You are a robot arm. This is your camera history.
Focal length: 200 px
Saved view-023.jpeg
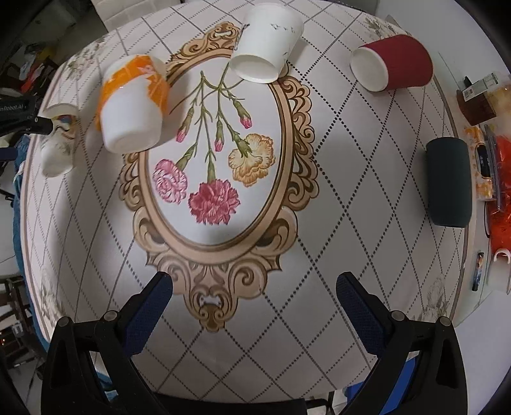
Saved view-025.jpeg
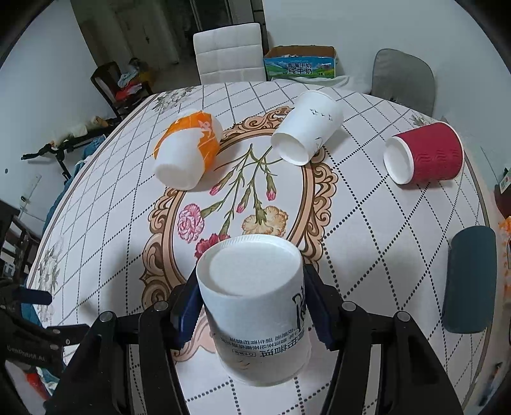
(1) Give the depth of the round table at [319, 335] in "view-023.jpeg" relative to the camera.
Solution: 187 mm.
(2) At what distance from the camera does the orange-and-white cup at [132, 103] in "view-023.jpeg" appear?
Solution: 124 mm.
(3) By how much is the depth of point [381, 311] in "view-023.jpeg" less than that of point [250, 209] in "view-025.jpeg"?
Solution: 166 mm.
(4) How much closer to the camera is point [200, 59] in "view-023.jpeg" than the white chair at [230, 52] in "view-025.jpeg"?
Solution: 545 mm.
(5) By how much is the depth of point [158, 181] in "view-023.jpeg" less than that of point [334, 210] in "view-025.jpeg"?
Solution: 31 mm.
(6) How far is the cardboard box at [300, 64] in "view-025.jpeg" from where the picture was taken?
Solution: 738 mm.
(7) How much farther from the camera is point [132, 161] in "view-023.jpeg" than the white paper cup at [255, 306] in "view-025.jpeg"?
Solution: 112 mm.
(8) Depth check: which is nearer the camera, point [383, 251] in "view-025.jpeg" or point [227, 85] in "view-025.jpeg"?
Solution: Point [383, 251] in "view-025.jpeg".
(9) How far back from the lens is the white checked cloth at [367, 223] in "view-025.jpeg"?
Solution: 206 mm.
